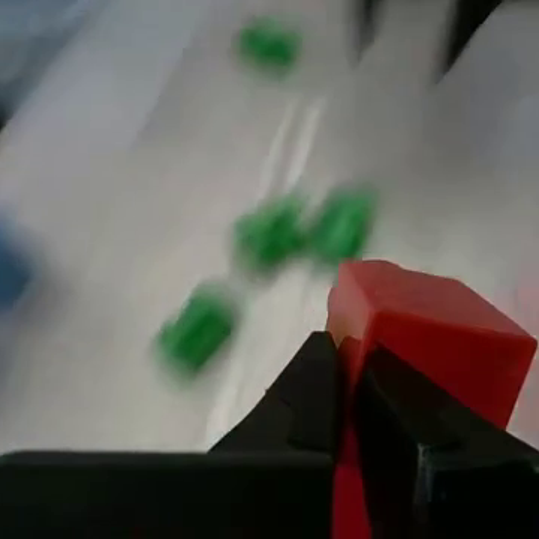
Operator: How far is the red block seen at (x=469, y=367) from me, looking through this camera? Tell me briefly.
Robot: The red block seen at (x=469, y=367) sits about 9.5 cm away.
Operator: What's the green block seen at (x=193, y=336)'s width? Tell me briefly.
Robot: Something like 6.0 cm.
